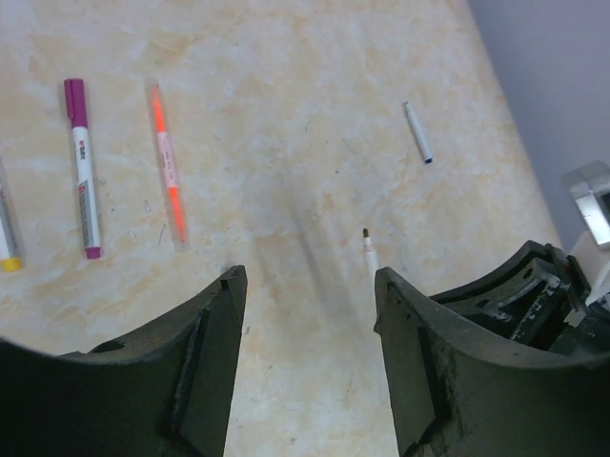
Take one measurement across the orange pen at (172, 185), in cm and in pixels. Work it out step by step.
Physical size ≈ 13.9 cm
Opposite edges: (154, 85), (183, 241)
Size in pixels = √((183 - 154)² + (241 - 85)²) = 159 px
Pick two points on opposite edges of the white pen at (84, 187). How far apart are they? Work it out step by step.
Physical size ≈ 13.8 cm
Opposite edges: (73, 79), (92, 258)
Size in pixels = √((92 - 73)² + (258 - 79)²) = 180 px
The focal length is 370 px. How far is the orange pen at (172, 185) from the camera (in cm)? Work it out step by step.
Distance from the camera = focal length · physical size / size in pixels = 370 · 13.9 / 159 = 32.3 cm
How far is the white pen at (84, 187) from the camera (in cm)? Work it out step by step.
Distance from the camera = focal length · physical size / size in pixels = 370 · 13.8 / 180 = 28.4 cm
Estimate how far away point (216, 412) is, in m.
0.10
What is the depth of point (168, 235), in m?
0.30
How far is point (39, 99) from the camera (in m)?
0.28
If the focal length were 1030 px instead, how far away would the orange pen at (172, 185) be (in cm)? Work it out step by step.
Distance from the camera = focal length · physical size / size in pixels = 1030 · 13.9 / 159 = 90.0 cm
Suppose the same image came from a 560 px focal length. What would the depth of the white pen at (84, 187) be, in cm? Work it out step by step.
Distance from the camera = focal length · physical size / size in pixels = 560 · 13.8 / 180 = 42.9 cm
